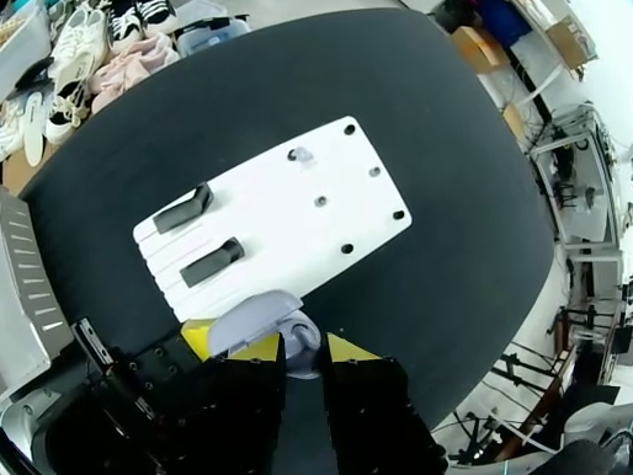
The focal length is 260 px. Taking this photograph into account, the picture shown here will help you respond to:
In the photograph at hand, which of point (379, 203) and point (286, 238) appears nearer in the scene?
point (286, 238)

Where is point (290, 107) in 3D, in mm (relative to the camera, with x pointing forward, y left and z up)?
(295, 32, 162)

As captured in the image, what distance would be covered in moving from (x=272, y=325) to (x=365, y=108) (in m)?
0.315

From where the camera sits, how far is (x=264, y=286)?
26.9cm

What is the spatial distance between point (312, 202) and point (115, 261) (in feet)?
0.797

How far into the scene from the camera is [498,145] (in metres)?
0.394

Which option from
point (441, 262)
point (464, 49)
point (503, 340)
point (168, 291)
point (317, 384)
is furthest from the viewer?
point (464, 49)

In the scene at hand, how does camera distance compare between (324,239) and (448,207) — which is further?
(448,207)

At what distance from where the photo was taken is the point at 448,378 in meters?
0.340

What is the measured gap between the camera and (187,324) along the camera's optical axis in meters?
0.122

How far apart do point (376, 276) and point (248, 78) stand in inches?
11.90

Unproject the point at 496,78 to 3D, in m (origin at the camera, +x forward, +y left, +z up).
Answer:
(1.563, -1.623, 1.407)

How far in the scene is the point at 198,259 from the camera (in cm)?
23.3

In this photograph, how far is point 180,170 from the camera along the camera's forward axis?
0.259m

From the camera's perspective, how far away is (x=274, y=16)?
1.096m

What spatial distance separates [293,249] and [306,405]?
20.2 cm

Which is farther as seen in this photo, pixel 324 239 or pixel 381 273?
pixel 381 273

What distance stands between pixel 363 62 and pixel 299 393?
47.3 centimetres

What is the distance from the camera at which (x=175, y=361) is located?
110 mm

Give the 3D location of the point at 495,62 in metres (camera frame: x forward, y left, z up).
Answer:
(1.303, -1.410, 1.352)

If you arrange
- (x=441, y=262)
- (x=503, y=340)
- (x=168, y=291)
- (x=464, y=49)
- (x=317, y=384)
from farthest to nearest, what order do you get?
(x=464, y=49) → (x=503, y=340) → (x=441, y=262) → (x=317, y=384) → (x=168, y=291)

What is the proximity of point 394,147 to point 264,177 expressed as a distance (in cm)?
18.1

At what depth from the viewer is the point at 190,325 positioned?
120mm
